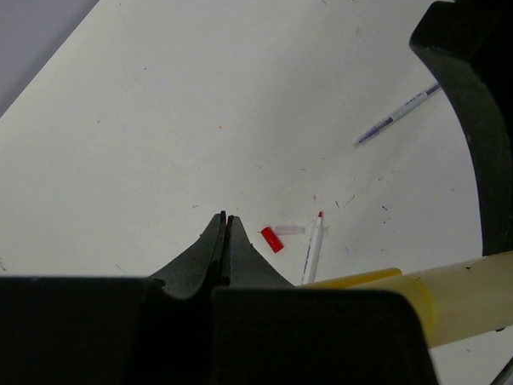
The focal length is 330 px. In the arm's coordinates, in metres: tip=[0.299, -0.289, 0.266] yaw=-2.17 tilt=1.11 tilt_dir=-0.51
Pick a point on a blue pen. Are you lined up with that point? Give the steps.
Blue pen: at (418, 100)
Spot straight below the gripper: (278, 245)
Gap right in the picture: about 0.166 m
Gap up in the picture: about 0.167 m
Picture right, in the arm's axes = (cos(yaw), sin(yaw)) = (cos(-2.17), sin(-2.17)) = (-0.564, -0.826)
Picture up, in the arm's axes = (-sin(yaw), cos(yaw)) = (0.826, -0.564)
Move = gap right * picture right + gap up * picture up = 0.166 * (-0.564, -0.826) + 0.167 * (0.826, -0.564) = (0.044, -0.231) m
Goal = tip + move = (0.299, -0.289) + (0.044, -0.231) = (0.343, -0.520) m
Distance to move = sqrt(0.044^2 + (-0.231)^2) = 0.235 m
Lined up (within 0.02 m)? 0.235 >= 0.02, so no
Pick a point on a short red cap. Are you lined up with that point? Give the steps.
Short red cap: at (266, 232)
Spot straight below the gripper: (278, 245)
Gap right in the picture: about -0.013 m
Gap up in the picture: about 0.015 m
Picture right, in the arm's axes = (cos(yaw), sin(yaw)) = (cos(-2.17), sin(-2.17)) = (-0.564, -0.826)
Picture up, in the arm's axes = (-sin(yaw), cos(yaw)) = (0.826, -0.564)
Move = gap right * picture right + gap up * picture up = -0.013 * (-0.564, -0.826) + 0.015 * (0.826, -0.564) = (0.020, 0.002) m
Goal = tip + move = (0.299, -0.289) + (0.020, 0.002) = (0.319, -0.287) m
Distance to move = sqrt(0.020^2 + 0.002^2) = 0.02010 m
Lined up (within 0.02 m)? 0.02010 >= 0.02, so no
